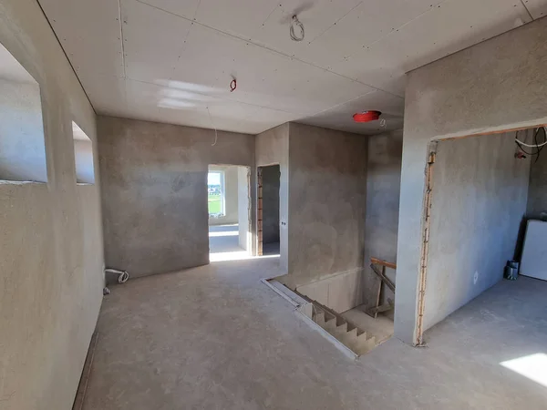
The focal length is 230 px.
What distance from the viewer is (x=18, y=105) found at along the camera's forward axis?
118 cm

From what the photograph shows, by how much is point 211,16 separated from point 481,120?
2.01 meters

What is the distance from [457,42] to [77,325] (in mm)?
3522

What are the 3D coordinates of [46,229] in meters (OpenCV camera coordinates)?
(-1.22, 0.13, 1.24)

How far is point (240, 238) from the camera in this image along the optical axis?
5812 mm

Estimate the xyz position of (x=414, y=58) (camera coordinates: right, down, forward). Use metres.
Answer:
(1.15, -1.20, 1.88)

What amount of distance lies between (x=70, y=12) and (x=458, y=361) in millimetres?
3875

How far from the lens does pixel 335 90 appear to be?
2535mm

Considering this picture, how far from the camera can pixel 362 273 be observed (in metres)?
5.18

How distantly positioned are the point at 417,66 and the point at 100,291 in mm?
4258

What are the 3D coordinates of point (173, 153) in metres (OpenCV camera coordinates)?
(-1.71, -0.88, 3.93)

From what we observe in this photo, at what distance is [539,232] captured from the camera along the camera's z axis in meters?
3.69

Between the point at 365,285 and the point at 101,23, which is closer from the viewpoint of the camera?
the point at 101,23

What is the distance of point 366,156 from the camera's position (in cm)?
493

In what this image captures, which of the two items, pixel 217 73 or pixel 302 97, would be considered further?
pixel 302 97

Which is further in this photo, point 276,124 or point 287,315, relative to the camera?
point 276,124

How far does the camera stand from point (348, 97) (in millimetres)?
2715

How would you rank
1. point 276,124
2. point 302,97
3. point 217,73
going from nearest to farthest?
point 217,73
point 302,97
point 276,124

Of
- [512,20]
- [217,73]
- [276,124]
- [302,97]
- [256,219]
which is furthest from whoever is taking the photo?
[256,219]

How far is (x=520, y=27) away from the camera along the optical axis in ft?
4.88

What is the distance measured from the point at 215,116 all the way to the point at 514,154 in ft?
15.0

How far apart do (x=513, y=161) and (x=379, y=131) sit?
205cm

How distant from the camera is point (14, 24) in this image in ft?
3.36
